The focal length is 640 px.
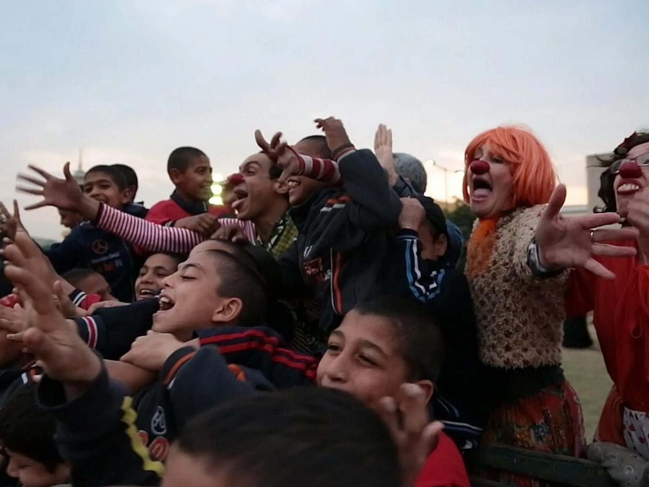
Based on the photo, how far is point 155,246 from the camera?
10.7 ft

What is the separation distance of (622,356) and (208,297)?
1360 millimetres

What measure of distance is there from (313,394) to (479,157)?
171cm

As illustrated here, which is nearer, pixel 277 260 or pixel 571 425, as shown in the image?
pixel 571 425

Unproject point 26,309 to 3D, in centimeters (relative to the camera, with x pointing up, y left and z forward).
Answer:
(-15, 67, 141)

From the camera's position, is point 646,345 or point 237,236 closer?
point 646,345

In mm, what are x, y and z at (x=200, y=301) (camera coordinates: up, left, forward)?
(-202, 432, 2225)

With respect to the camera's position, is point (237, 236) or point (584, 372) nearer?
point (237, 236)

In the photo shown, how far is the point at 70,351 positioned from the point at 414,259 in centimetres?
118

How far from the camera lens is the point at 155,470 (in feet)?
4.50

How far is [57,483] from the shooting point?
77.0 inches

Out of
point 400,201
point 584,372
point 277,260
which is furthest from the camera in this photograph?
point 584,372

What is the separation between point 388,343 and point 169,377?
2.02 feet

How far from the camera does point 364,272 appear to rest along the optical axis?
218 cm

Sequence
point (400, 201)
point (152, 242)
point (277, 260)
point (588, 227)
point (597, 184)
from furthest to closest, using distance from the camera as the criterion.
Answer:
point (597, 184)
point (152, 242)
point (277, 260)
point (400, 201)
point (588, 227)

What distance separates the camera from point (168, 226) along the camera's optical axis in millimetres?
3402

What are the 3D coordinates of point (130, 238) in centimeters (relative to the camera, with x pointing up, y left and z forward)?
(2, 100, 328)

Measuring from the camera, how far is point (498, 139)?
226 cm

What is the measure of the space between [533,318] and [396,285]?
445 mm

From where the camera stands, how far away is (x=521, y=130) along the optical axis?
7.52ft

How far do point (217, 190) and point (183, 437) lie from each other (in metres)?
3.91

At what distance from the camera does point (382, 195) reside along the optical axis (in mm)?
2067

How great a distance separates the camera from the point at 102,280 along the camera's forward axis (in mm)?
3250
